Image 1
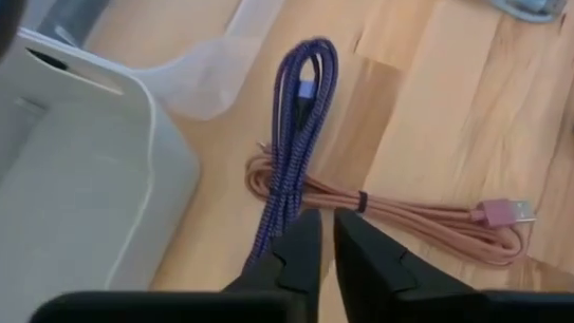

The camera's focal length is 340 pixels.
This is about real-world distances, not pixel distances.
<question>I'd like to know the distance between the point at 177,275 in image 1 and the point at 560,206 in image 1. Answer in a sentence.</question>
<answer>Taking depth into account, the point at 177,275 in image 1 and the point at 560,206 in image 1 are 0.231 metres apart.</answer>
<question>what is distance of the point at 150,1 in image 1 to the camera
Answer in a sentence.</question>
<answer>The range from the camera to the point at 150,1 in image 1 is 0.256 metres.</answer>
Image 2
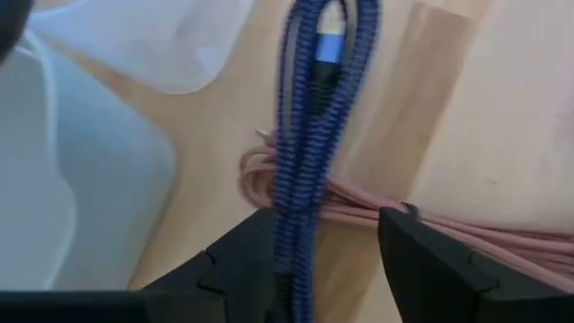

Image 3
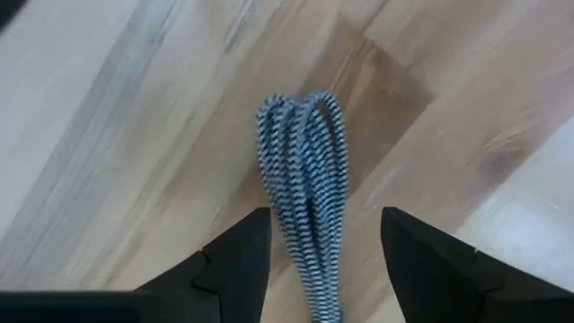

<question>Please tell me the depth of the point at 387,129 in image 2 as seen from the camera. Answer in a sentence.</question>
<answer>The point at 387,129 in image 2 has a depth from the camera of 0.147 metres.</answer>
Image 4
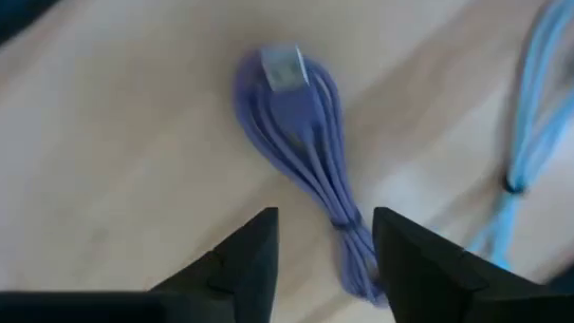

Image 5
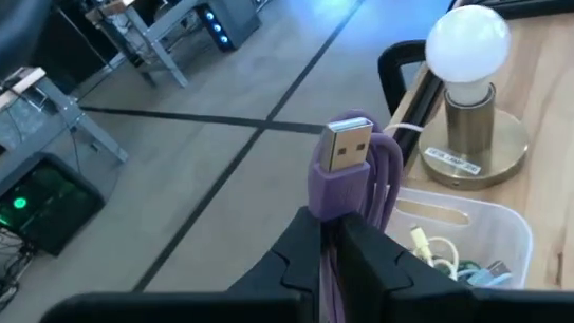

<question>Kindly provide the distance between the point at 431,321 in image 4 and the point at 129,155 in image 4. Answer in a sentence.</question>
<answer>The distance separating the point at 431,321 in image 4 and the point at 129,155 in image 4 is roughly 0.116 metres.</answer>
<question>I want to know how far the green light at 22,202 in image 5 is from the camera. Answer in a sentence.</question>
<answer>Looking through the camera, the green light at 22,202 in image 5 is about 2.195 metres away.</answer>
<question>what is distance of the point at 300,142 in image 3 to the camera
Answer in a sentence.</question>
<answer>The camera is separated from the point at 300,142 in image 3 by 0.100 metres.</answer>
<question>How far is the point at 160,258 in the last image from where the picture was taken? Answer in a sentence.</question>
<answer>The depth at the point at 160,258 in the last image is 1.796 metres.</answer>
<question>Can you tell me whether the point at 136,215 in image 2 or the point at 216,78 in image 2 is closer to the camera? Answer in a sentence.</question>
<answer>Between the point at 136,215 in image 2 and the point at 216,78 in image 2, the one closer to the camera is the point at 136,215 in image 2.</answer>
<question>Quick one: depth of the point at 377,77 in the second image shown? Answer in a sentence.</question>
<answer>In camera coordinates, the point at 377,77 in the second image shown has a depth of 0.151 metres.</answer>
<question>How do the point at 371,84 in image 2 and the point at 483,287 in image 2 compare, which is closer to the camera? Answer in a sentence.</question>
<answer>Comparing how far the point at 371,84 in image 2 and the point at 483,287 in image 2 are from the camera, the nearer is the point at 483,287 in image 2.</answer>
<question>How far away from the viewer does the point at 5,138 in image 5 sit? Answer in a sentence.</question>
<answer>The z-distance from the camera to the point at 5,138 in image 5 is 2.497 metres.</answer>
